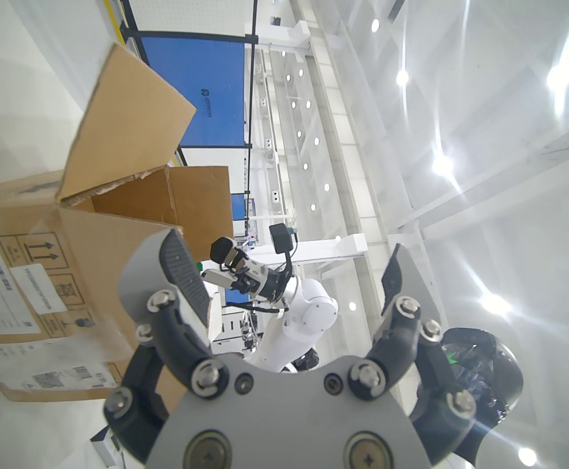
Which one is farther, camera-wise: point (276, 455) or point (411, 331)? Tell me briefly. -> Probably point (411, 331).
Which one is more distant from the lens: point (229, 160) or point (367, 416)? Answer in a sentence. -> I'd go with point (229, 160).
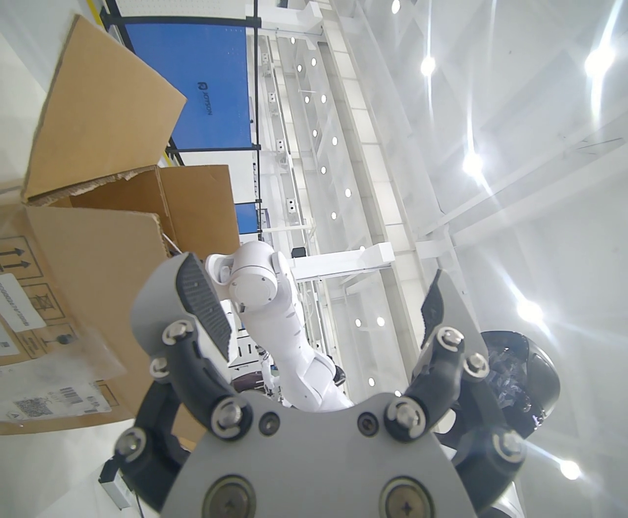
Which one is farther, camera-wise: point (207, 88) or point (116, 136)? Tell me briefly. -> Probably point (207, 88).
Which one is more distant from the lens: point (246, 203) or point (152, 151)? Answer in a sentence. -> I'd go with point (246, 203).
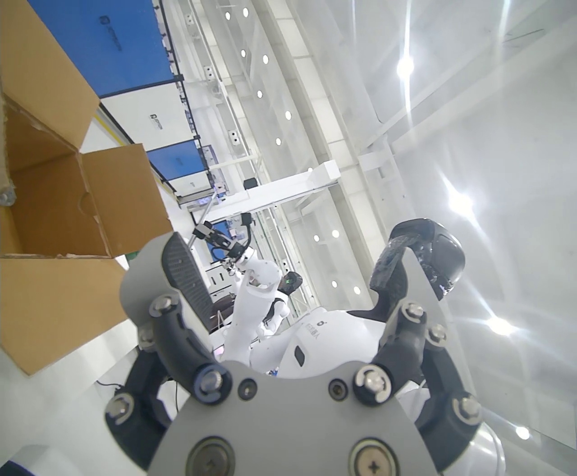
Which one is farther, camera-wise: point (173, 131) or point (162, 180)? Tell me briefly. -> Probably point (162, 180).
Which one is more distant from the lens: point (152, 212) or point (103, 315)? Answer in a sentence. -> I'd go with point (152, 212).
